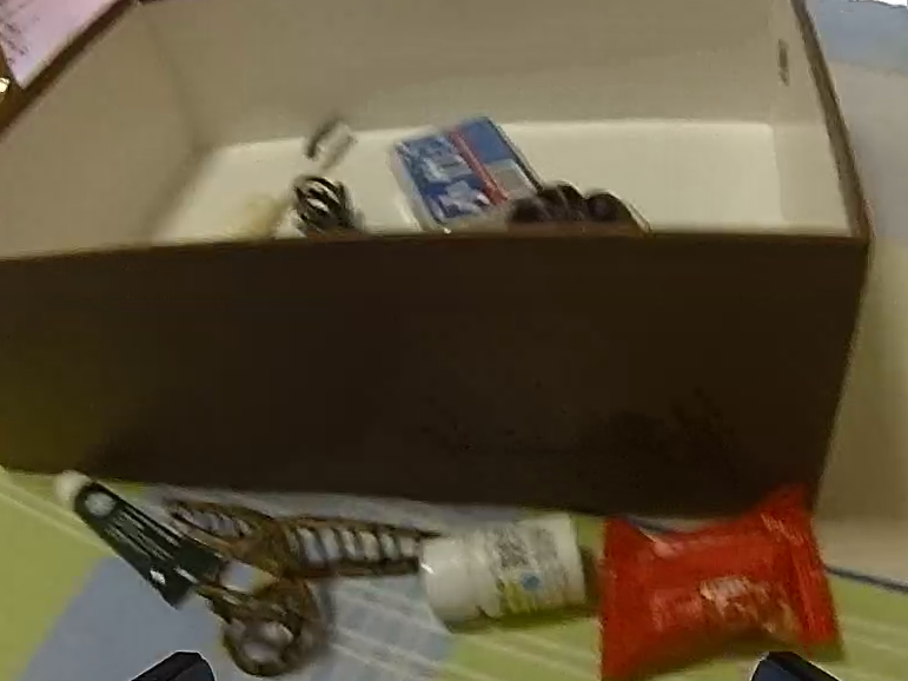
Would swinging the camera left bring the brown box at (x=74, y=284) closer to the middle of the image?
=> Yes.
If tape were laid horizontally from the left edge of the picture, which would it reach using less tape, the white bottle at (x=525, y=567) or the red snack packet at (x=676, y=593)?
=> The white bottle.
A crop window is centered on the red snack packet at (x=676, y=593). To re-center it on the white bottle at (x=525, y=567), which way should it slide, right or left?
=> Left.
